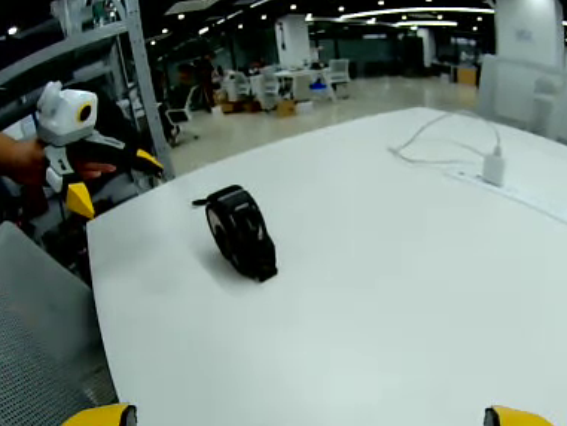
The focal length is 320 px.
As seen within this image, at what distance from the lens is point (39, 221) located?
925 millimetres

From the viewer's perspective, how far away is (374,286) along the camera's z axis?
0.287 metres

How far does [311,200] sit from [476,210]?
240 millimetres

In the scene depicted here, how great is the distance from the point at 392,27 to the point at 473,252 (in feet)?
20.353

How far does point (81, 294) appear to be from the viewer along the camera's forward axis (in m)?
0.346

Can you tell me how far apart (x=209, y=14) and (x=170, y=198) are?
5.733 m

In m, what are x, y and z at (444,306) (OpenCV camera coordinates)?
(0.146, 0.082, 0.251)

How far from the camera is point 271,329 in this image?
0.852ft

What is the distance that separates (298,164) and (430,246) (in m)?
0.329

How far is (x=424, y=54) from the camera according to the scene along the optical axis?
5.066 m

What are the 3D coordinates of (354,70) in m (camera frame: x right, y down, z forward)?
(1.245, -2.649, 5.294)

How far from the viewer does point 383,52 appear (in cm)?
521.6

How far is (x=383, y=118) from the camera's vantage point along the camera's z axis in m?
0.866

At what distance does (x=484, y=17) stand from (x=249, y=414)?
20.675ft

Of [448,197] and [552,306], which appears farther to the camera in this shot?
[448,197]

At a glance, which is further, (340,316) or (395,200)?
(395,200)

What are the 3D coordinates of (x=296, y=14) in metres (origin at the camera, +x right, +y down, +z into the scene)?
(0.162, -3.709, 5.023)

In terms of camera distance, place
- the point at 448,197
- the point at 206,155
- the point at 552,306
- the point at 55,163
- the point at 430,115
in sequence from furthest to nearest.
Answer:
the point at 206,155
the point at 430,115
the point at 448,197
the point at 55,163
the point at 552,306

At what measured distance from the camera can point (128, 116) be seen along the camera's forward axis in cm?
111.2

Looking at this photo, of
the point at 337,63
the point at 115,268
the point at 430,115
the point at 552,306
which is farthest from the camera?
the point at 337,63

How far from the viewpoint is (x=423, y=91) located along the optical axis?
14.323ft

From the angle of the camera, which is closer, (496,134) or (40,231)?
(496,134)

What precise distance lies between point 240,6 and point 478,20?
13.823ft
